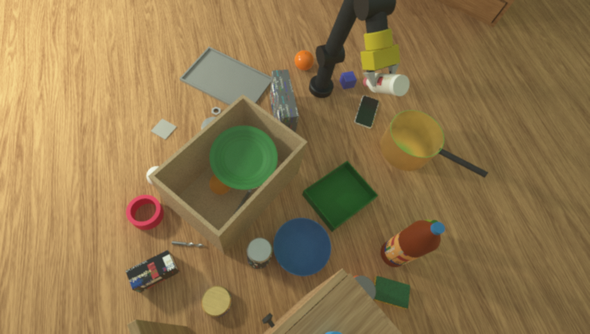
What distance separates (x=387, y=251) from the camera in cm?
107.0

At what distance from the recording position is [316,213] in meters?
1.16

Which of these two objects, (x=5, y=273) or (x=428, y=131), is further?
(x=428, y=131)

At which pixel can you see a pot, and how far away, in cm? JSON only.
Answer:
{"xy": [417, 142], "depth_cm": 134.0}

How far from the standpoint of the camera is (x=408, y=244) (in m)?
0.94

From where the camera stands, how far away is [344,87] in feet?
4.62

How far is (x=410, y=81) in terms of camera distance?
148.3 centimetres

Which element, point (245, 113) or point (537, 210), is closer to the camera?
point (245, 113)

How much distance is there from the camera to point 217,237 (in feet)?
2.95

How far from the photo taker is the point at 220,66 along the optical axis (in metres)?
1.40

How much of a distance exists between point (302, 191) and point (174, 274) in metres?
0.49

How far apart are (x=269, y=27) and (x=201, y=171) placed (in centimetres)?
76.7

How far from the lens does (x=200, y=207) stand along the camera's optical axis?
1.13 metres

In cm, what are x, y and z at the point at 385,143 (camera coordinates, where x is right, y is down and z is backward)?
(33.5, -8.7, -126.7)

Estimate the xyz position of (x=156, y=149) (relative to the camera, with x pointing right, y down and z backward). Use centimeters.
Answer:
(-48.7, -6.3, -120.3)

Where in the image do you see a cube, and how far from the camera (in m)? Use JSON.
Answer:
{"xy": [348, 80], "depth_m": 1.381}

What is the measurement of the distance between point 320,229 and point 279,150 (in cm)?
30.2

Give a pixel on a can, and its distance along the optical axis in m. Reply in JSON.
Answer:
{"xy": [259, 252], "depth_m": 0.977}

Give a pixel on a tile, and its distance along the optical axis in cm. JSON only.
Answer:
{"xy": [163, 129], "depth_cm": 123.7}

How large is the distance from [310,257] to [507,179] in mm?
840

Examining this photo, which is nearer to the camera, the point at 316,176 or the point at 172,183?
the point at 172,183
